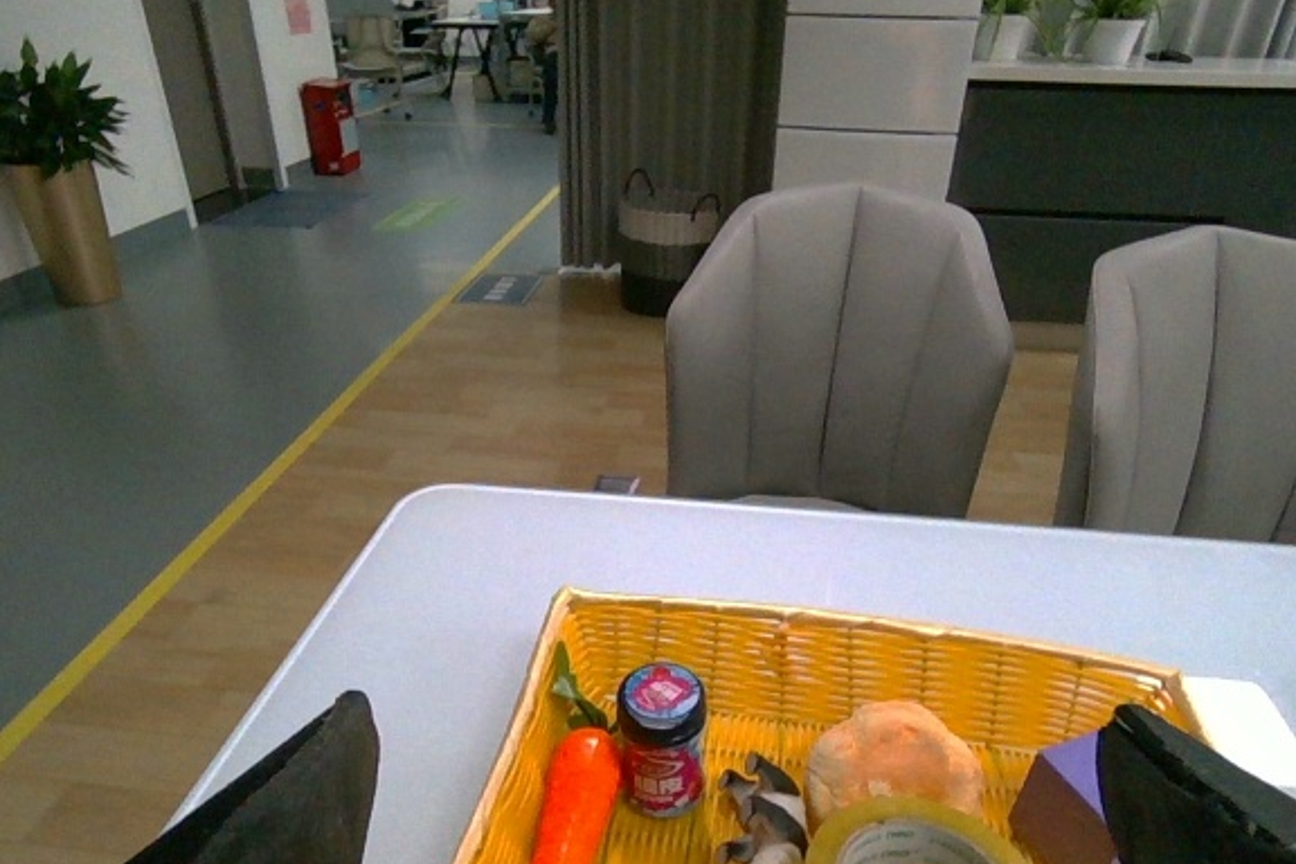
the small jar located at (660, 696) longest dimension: 8.5cm
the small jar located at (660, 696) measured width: 3.9cm
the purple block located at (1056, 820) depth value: 45.8cm
